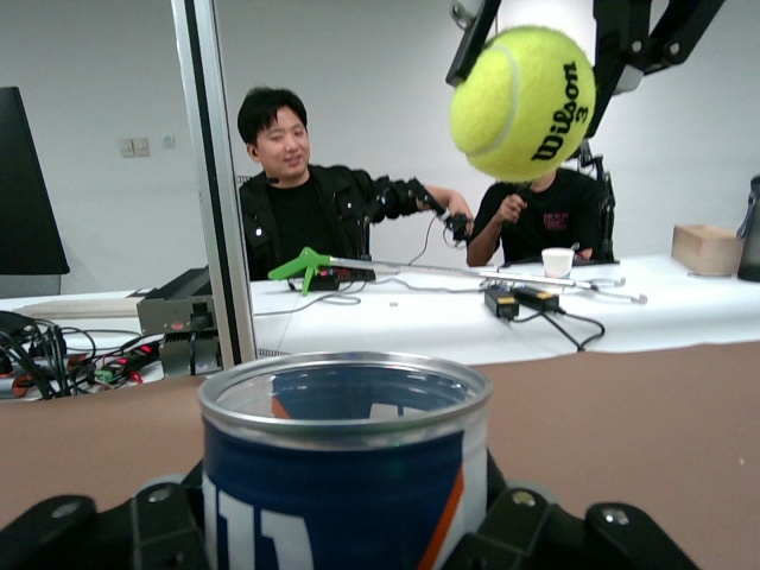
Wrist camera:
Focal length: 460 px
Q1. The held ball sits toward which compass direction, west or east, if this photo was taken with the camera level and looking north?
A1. East.

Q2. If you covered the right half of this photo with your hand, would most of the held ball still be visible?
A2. No.

